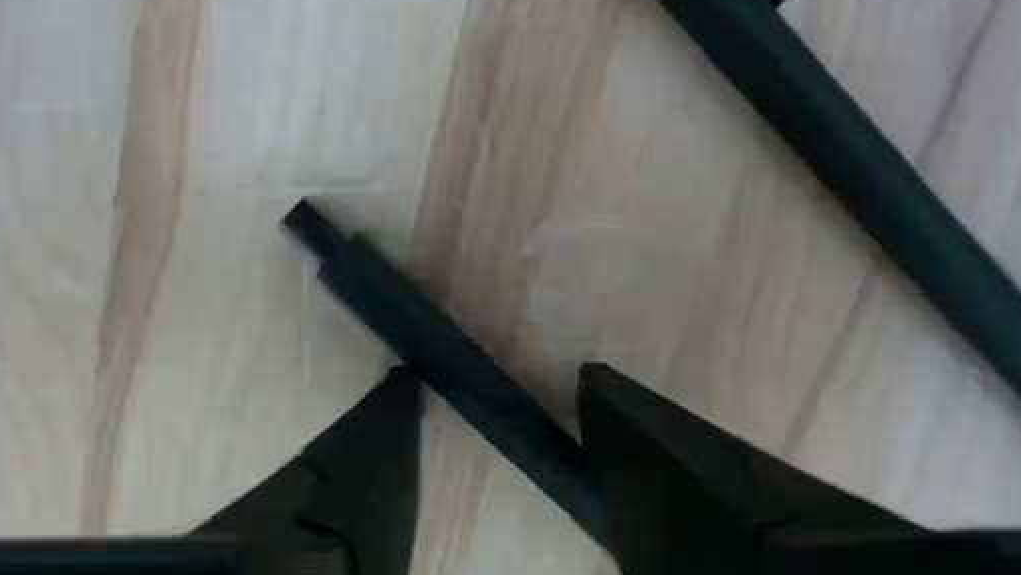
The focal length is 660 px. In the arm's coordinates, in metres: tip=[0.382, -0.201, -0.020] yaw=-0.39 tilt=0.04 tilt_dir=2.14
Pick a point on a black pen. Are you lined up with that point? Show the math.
Black pen: pixel (388, 309)
Spot straight below the gripper: (496, 389)
Error right in the picture ~ -0.016 m
Error up in the picture ~ 0.020 m
Picture right, in the arm's axes = (cos(yaw), sin(yaw)) = (cos(-0.39), sin(-0.39)) = (0.925, -0.380)
Picture up, in the arm's axes = (-sin(yaw), cos(yaw)) = (0.380, 0.925)
Move = error right * picture right + error up * picture up = -0.016 * (0.925, -0.380) + 0.020 * (0.380, 0.925) = (-0.007, 0.025) m
Goal = tip + move = (0.382, -0.201) + (-0.007, 0.025) = (0.375, -0.176) m
Distance to move = sqrt((-0.007)**2 + 0.025**2) = 0.026 m
Lined up (within 0.02 m)? 0.026 >= 0.02, so no
